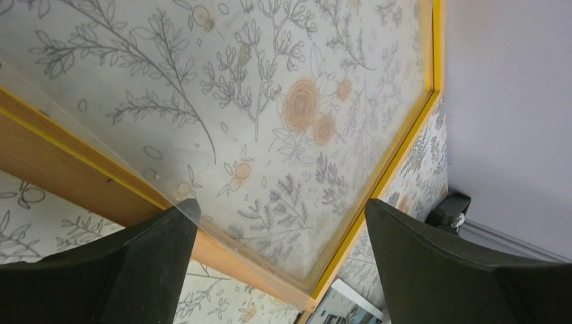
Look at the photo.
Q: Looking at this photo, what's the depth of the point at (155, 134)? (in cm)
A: Estimated at 14 centimetres.
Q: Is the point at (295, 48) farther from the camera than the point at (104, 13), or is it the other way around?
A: That would be the point at (295, 48).
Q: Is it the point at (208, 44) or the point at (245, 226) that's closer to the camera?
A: I'd say the point at (208, 44).
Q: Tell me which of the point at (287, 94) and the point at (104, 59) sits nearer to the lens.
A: That's the point at (104, 59).
